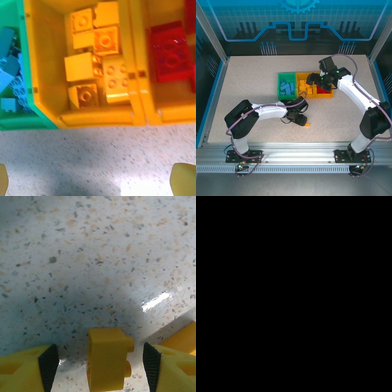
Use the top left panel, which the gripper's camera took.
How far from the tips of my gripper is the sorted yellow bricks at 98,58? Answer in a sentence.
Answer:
It's 6.9in.
